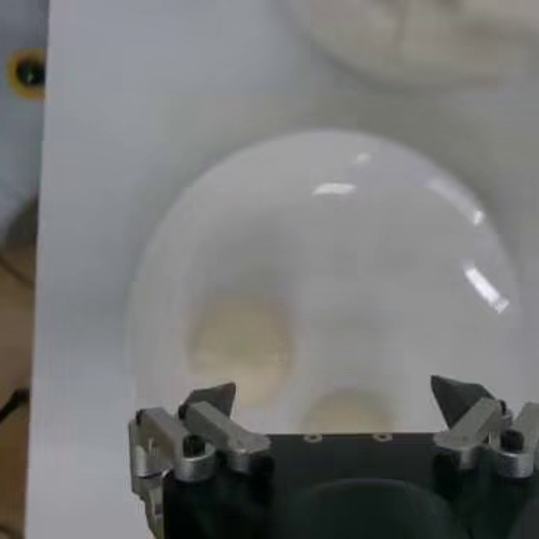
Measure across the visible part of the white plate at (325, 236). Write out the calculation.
Actual size ≈ 30.6 cm
Opposite edges: (136, 283), (514, 279)
Size in pixels = √((514 − 136)² + (283 − 279)²) = 378 px
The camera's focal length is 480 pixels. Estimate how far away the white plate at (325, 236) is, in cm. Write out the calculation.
Distance from the camera = focal length × actual size ÷ size in pixels = 480 × 30.6 ÷ 378 = 38.9 cm
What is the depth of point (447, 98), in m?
0.414
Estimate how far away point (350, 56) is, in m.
0.398
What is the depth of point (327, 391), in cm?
39.5
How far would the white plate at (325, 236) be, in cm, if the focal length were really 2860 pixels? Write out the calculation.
Distance from the camera = focal length × actual size ÷ size in pixels = 2860 × 30.6 ÷ 378 = 231.5 cm
